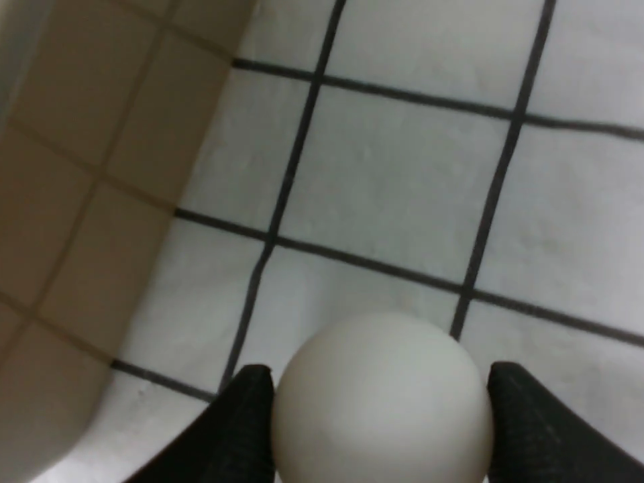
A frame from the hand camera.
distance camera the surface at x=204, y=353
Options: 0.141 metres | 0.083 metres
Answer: 0.141 metres
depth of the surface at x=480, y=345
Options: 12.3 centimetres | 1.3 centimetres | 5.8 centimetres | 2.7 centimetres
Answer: 12.3 centimetres
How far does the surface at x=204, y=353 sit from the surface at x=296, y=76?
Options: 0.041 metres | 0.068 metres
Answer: 0.068 metres
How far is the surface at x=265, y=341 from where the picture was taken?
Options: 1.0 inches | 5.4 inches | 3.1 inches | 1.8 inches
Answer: 5.4 inches
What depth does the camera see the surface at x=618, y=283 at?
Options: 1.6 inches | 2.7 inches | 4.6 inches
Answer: 4.6 inches
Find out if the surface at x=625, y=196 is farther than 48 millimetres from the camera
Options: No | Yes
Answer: Yes
